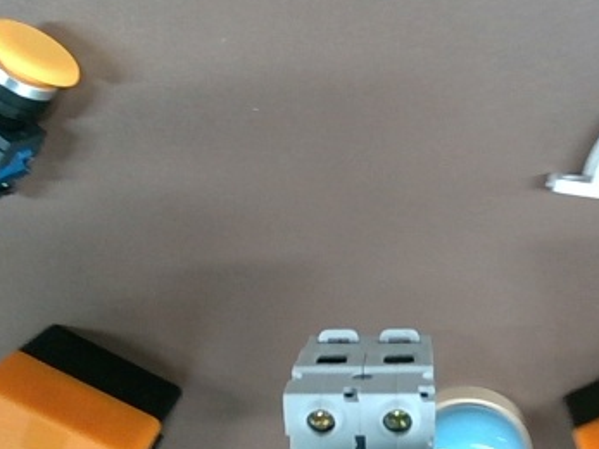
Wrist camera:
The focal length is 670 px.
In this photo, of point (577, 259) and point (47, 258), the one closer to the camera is point (577, 259).
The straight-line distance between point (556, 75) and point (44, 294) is 10.7 inches.
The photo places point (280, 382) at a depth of 13.7 inches.
